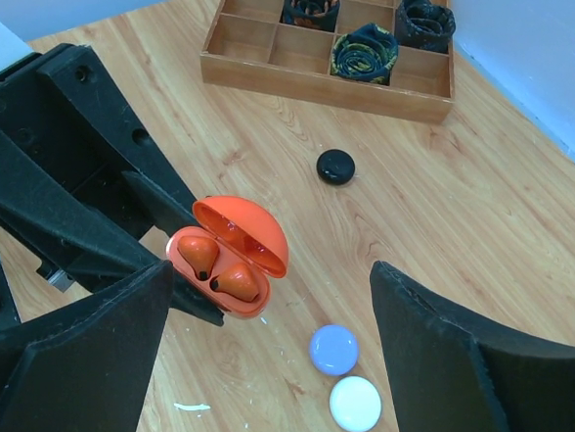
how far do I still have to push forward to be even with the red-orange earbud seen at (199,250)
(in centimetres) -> 0.9 cm.
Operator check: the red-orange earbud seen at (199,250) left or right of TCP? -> Left.
